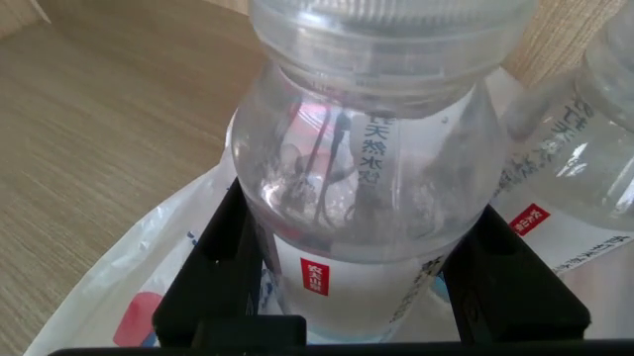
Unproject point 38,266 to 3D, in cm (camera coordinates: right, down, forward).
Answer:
(-20.4, 6.7, 23.7)

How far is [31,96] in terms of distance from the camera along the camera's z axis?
336mm

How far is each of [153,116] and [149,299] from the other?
0.694 ft

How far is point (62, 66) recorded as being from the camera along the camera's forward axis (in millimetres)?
360

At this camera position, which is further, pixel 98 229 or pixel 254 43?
pixel 254 43

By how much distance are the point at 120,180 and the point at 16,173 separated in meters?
0.095

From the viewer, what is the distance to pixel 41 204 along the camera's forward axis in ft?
0.869

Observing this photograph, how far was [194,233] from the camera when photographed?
17.5 cm

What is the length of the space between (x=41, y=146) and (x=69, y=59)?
0.128 metres

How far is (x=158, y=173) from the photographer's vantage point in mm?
281

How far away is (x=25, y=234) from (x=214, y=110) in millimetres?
182

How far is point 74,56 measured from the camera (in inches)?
14.52

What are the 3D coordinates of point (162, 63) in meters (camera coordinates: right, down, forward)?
(-0.167, -0.125, 0.357)

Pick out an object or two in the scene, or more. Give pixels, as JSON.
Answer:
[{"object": "clear water bottle", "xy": [367, 198]}]

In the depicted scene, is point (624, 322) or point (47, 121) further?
point (47, 121)

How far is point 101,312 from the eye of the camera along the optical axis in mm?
150

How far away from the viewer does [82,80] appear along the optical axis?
0.346m

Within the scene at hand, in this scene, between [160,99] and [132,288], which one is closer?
[132,288]
